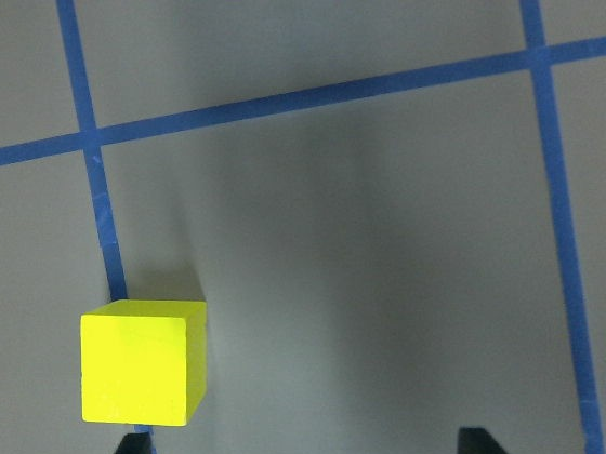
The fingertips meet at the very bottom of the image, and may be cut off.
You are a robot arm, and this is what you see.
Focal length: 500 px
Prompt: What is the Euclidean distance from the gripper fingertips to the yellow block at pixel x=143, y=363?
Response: Distance from the fingertips to the yellow block at pixel x=143, y=363: 9.5 cm.

